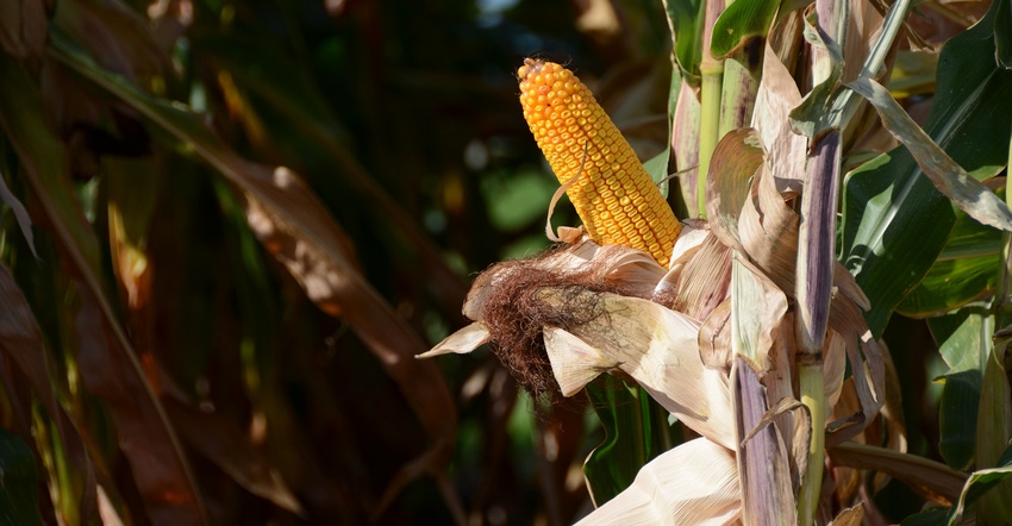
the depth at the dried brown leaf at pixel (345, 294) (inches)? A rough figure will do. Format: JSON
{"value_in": 43}
